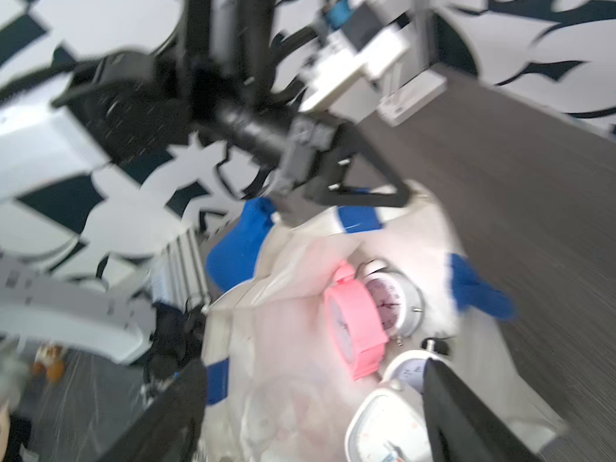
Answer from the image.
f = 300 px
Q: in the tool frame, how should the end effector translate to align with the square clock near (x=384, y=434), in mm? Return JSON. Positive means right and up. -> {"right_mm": 51, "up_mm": -201}
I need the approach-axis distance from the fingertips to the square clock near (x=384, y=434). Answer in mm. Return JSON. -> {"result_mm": 89}
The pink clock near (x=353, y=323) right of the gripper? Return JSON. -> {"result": true}
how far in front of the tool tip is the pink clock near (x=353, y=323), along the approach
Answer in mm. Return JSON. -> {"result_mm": 201}
